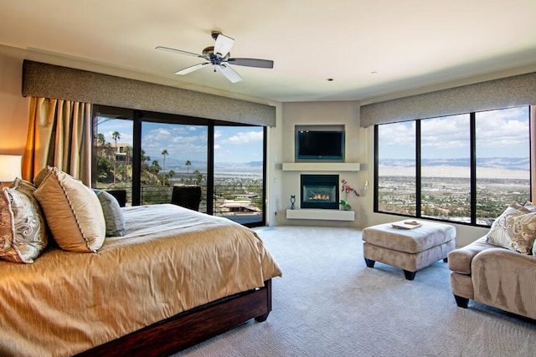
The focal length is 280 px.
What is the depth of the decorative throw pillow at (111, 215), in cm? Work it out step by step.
Endpoints: (103, 190), (116, 236)
True span: about 32.8 cm
Span in the image = sqrt((116 - 103)^2 + (236 - 190)^2) = 48 px
Depth = focal length * true span / span in the image = 280 * 32.8 / 48 = 191.3 cm
